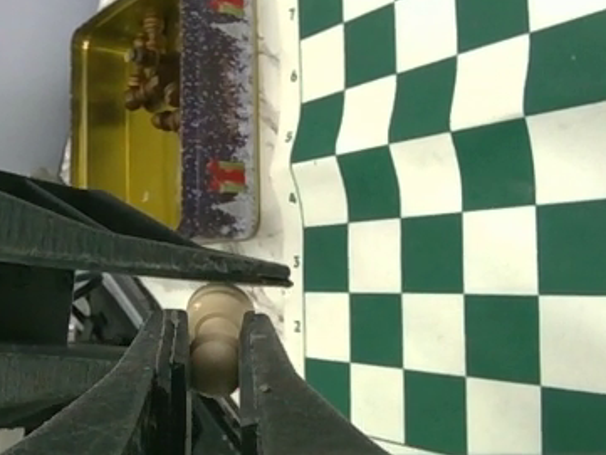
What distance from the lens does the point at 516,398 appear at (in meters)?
0.314

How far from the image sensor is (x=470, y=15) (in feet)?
1.105

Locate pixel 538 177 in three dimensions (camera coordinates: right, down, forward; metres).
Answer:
(0.096, -0.021, 0.309)

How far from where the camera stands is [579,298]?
29.3 centimetres

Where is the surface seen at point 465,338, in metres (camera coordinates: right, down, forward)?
(0.072, 0.050, 0.334)

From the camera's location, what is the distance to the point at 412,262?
35.9 centimetres

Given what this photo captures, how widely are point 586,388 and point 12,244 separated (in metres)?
0.229

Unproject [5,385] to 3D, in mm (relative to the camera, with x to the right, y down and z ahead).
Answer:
(-62, 33, 148)

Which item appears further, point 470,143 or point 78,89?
point 78,89

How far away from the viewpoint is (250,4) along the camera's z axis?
460 millimetres

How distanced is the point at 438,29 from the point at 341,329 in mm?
161

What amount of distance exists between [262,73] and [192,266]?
0.320 meters

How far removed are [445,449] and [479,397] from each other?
33mm

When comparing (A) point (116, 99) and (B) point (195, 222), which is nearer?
(B) point (195, 222)

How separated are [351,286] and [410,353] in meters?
0.051

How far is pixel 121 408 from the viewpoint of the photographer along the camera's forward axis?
90 mm

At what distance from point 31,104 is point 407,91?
0.483 metres

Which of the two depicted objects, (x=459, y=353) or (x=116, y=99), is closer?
(x=459, y=353)

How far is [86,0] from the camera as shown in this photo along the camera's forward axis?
2.289ft

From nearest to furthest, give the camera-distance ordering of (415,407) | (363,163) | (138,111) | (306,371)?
(415,407), (363,163), (306,371), (138,111)

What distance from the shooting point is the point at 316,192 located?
16.09 inches

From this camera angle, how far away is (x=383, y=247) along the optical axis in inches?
14.70

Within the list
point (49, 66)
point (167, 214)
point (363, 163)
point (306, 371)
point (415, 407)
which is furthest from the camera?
point (49, 66)
